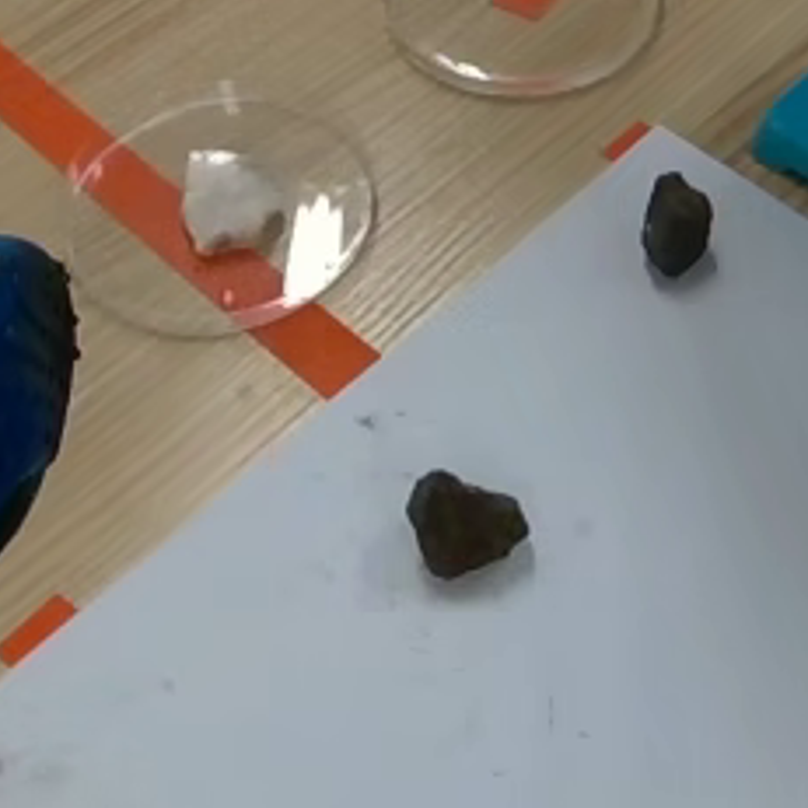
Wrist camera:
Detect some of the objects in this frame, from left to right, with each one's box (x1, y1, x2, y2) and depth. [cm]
1. clear petri dish: [66, 87, 374, 339]; 39.8 cm
2. white chunk: [182, 150, 287, 255]; 39.4 cm
3. dark brown rock: [406, 469, 528, 581]; 32.2 cm
4. dark brown rock: [640, 171, 714, 280]; 37.4 cm

